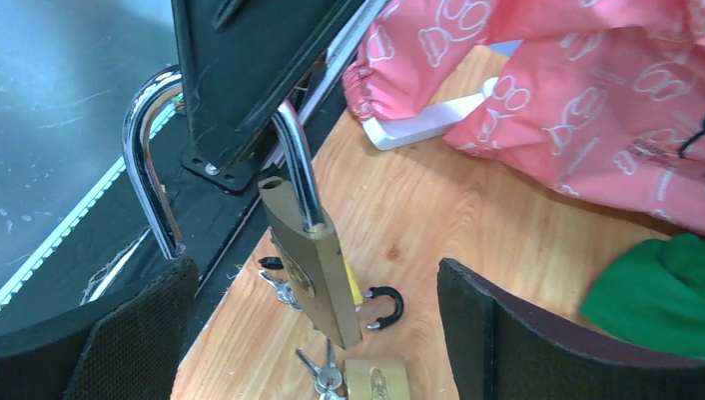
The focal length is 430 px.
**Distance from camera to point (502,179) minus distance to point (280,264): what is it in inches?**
~4.9 in

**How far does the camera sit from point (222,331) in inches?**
~13.4 in

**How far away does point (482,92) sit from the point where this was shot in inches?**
~20.3 in

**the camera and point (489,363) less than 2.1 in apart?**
Nope

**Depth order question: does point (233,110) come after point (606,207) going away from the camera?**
Nope

